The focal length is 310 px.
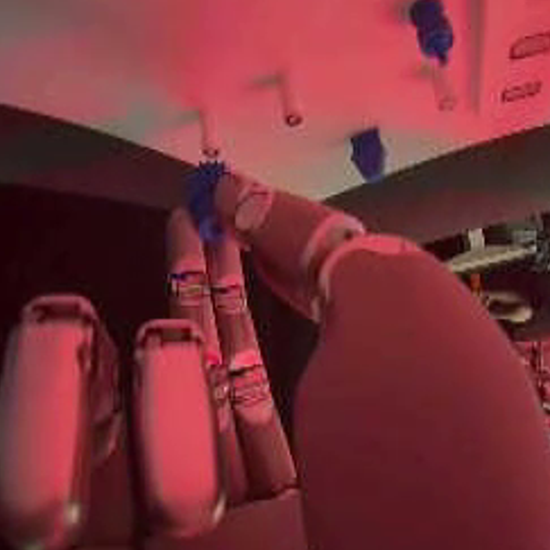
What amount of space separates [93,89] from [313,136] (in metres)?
0.12

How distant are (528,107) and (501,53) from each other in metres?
0.07

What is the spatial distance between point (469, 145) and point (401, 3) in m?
0.16

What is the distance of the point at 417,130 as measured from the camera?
185mm

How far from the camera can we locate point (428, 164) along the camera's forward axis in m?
0.24

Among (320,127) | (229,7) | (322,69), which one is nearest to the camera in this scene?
(229,7)

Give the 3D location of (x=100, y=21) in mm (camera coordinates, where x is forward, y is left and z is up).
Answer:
(83, 59, 70)

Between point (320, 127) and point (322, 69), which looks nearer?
point (322, 69)

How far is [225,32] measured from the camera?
0.337 ft

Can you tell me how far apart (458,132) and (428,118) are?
3.6cm

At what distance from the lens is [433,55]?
0.10 metres

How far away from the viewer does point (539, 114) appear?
15.4 cm

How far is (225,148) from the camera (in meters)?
0.18

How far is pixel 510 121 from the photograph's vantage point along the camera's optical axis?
166 mm

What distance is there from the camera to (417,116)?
0.17 metres

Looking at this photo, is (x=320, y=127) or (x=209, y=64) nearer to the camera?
(x=209, y=64)

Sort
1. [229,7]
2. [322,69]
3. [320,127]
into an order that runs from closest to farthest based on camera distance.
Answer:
[229,7] → [322,69] → [320,127]

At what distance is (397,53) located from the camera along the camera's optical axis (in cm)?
12.1

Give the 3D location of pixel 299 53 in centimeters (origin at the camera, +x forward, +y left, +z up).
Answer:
(11.8, -0.9, 7.6)

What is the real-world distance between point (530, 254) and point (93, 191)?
5.434ft

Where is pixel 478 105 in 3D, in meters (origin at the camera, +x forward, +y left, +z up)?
(0.149, -0.119, 0.085)

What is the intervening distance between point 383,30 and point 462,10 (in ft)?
0.11

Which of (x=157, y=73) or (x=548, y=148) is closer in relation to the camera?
(x=157, y=73)
